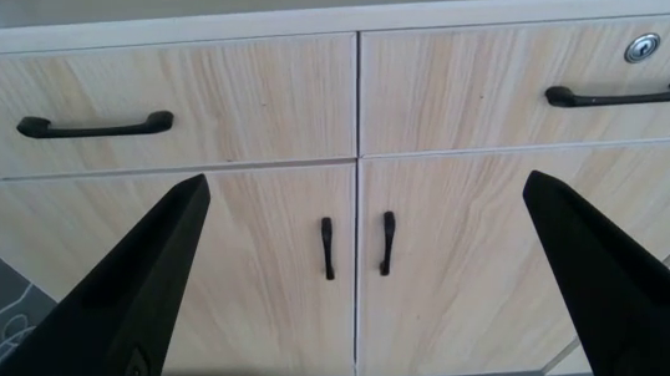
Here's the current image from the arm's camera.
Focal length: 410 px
[request] How much depth separates point (90, 367) from point (427, 352)?
[reply] 84 centimetres
[request] Of the two, point (447, 131) and point (297, 224), which one is farther back?
[reply] point (297, 224)
[request] what depth is point (127, 105) at
[reply] 35 centimetres
[request] Less than 77 centimetres from the camera: is that where point (504, 202) is?
[reply] yes
